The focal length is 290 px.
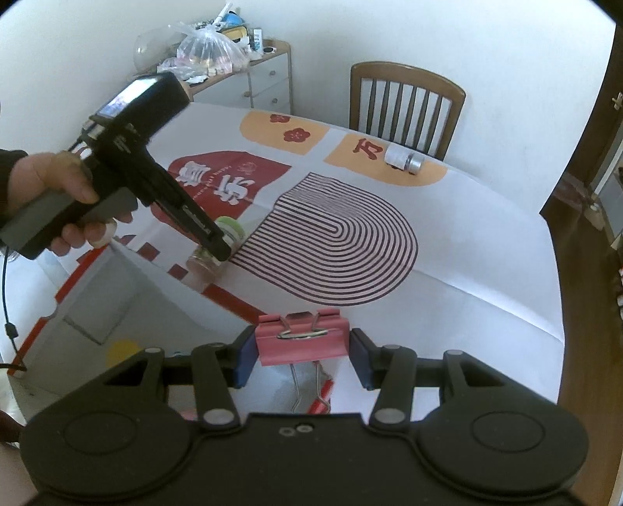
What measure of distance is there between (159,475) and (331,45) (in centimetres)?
131.0

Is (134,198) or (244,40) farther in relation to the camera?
(244,40)

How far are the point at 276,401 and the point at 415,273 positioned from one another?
23.1 centimetres

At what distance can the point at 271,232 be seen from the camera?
1.328 ft

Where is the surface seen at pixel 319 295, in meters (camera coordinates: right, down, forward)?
(0.016, 0.034, 0.345)

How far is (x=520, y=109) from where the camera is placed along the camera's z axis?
745 millimetres

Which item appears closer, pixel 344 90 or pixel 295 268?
pixel 295 268

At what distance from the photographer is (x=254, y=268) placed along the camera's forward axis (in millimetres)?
369

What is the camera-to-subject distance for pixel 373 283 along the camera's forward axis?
35.3cm

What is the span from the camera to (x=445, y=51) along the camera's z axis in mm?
745

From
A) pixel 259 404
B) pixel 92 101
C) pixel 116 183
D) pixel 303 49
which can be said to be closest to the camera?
pixel 116 183

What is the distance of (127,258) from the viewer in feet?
0.89

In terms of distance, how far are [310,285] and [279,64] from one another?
1.11 m

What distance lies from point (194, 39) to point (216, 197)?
74.2cm

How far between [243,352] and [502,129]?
48.57 inches

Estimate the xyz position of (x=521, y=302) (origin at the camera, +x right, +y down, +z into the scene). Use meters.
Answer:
(0.301, 0.050, 0.322)

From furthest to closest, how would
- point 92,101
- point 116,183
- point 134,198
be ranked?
point 92,101
point 134,198
point 116,183

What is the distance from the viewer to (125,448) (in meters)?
0.04

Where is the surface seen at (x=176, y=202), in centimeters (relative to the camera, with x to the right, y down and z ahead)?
(-9.7, -4.8, 19.7)

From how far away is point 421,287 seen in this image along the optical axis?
34.6 cm

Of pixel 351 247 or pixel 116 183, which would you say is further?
pixel 351 247

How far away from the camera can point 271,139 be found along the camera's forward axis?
21.77 inches

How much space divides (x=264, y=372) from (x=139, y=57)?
1078mm
